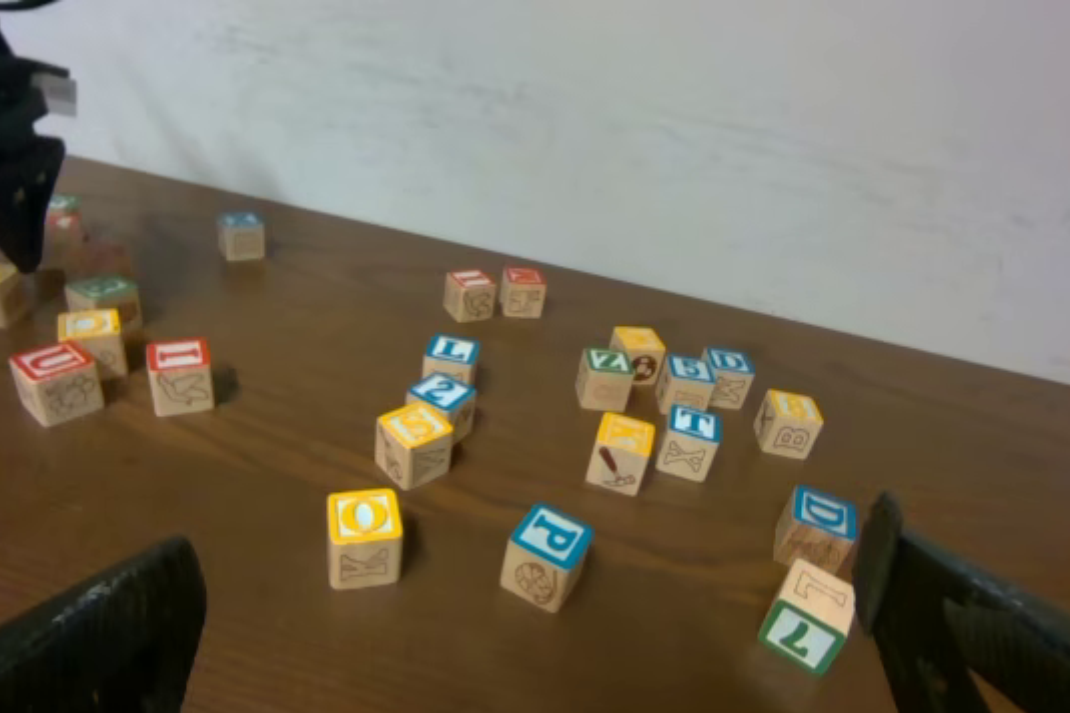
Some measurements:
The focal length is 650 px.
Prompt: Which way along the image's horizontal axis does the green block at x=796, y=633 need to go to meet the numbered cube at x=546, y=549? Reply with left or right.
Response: left

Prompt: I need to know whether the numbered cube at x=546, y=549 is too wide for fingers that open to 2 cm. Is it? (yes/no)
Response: yes

